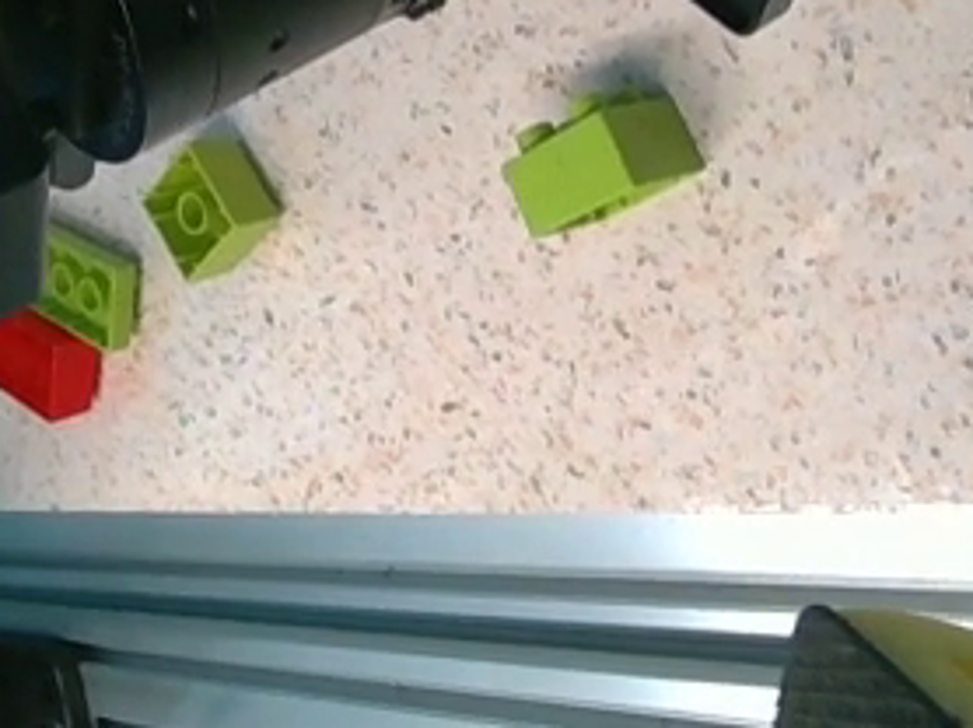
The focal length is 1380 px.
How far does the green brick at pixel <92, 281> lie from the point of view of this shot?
about 47.8 cm

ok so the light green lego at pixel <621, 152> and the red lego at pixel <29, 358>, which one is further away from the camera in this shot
the red lego

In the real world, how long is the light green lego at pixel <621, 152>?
about 4.3 cm

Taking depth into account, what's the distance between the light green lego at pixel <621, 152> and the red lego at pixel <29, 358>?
about 26.5 cm

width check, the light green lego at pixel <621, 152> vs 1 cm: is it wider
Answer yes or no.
yes

